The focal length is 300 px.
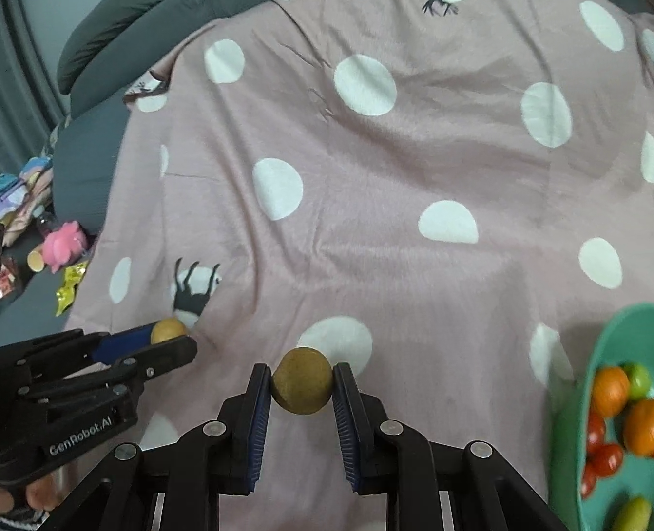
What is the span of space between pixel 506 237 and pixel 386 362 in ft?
0.650

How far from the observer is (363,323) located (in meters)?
0.270

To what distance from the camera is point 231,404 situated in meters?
0.087

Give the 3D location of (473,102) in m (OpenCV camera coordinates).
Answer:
(0.152, -0.170, 0.249)

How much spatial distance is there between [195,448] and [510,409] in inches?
7.62

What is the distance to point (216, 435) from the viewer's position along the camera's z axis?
67 mm

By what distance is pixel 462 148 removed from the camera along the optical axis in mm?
277

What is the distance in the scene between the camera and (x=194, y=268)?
1.025ft

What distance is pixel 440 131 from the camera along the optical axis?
0.903ft

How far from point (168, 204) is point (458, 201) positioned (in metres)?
0.340

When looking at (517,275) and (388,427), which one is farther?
(517,275)

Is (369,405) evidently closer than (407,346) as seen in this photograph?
Yes

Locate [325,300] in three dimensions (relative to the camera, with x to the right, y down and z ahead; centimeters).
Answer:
(-0.2, 3.5, 30.1)

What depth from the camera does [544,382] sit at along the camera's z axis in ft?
0.499

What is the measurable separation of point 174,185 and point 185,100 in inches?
5.20

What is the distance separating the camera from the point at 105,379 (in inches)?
3.98

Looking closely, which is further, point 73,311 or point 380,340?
point 73,311
